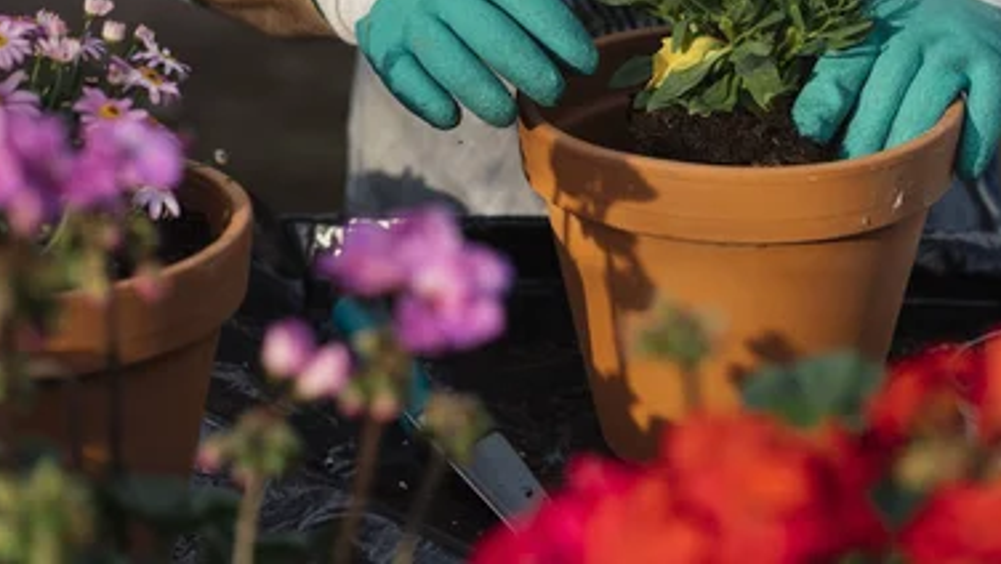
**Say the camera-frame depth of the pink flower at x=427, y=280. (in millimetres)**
1187

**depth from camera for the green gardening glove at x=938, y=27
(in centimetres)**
171

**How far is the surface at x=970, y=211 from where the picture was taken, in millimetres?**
2194

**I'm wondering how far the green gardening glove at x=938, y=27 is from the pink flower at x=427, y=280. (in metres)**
0.58

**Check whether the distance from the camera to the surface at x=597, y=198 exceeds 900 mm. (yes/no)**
Yes.

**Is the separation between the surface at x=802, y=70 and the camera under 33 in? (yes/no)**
No.

